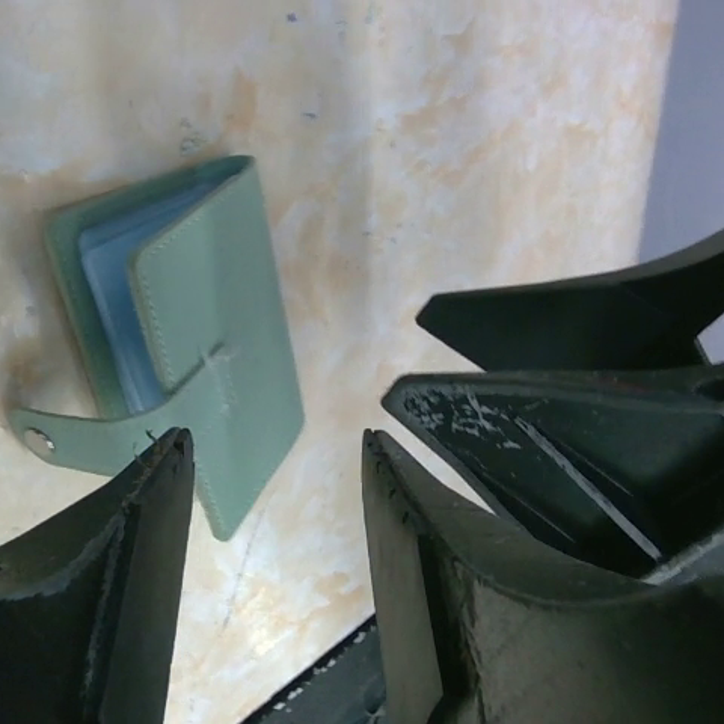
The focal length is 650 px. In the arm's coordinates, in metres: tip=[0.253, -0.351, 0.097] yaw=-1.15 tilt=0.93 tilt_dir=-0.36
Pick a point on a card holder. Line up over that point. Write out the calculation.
Card holder: pixel (160, 252)
Where the gripper would land: (165, 401)
Offset right in the picture ≈ 0.002 m
Offset up in the picture ≈ 0.041 m
Picture right, in the arm's axes = (cos(yaw), sin(yaw)) = (cos(-1.15), sin(-1.15)) = (0.408, -0.913)
Picture up, in the arm's axes = (-sin(yaw), cos(yaw)) = (0.913, 0.408)
Move = offset right · picture right + offset up · picture up = 0.002 · (0.408, -0.913) + 0.041 · (0.913, 0.408) = (0.038, 0.015) m
Target = tip + move = (0.253, -0.351) + (0.038, 0.015) = (0.291, -0.336) m
Length of the move = √(0.038² + 0.015²) = 0.041 m
Lined up before moving (within 0.02 m)? 0.041 ≥ 0.02, so no
